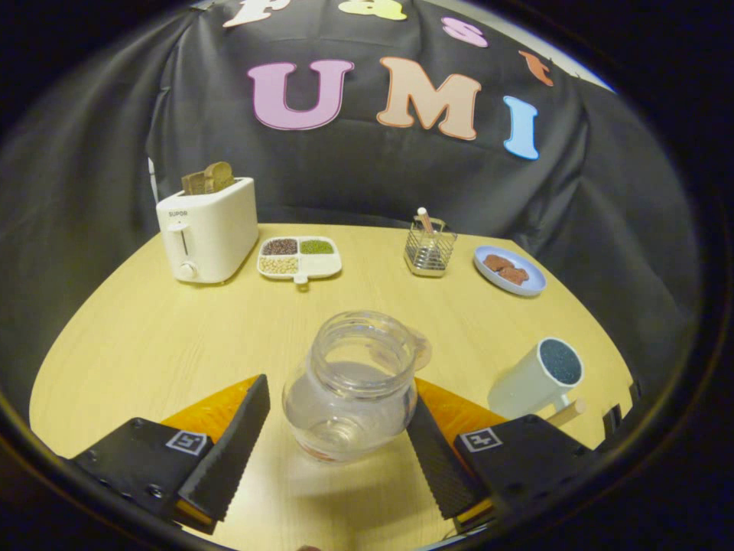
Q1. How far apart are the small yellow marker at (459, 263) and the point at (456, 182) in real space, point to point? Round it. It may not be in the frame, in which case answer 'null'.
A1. null

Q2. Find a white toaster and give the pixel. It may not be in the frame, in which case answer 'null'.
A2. (209, 229)

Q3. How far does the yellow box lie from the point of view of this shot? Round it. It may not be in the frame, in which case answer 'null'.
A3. null

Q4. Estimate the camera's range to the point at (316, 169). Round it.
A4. Roughly 65 cm

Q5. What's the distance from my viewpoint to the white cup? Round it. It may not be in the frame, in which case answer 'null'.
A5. Roughly 20 cm

